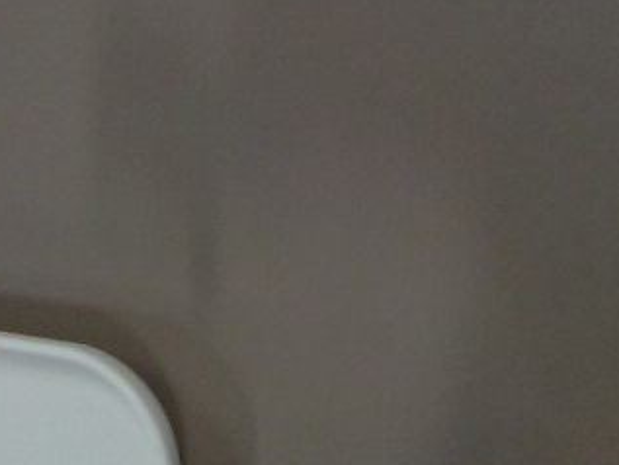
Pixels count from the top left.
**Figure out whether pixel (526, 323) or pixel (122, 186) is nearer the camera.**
That would be pixel (526, 323).

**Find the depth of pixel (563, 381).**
About 21.0 cm.

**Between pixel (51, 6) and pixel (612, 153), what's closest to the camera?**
Pixel (612, 153) is the nearer one.

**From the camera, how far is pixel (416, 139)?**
Somewhere near 21.5 cm.

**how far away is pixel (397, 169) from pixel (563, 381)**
I'd say 6.3 cm.

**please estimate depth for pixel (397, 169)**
21.8 cm or so.

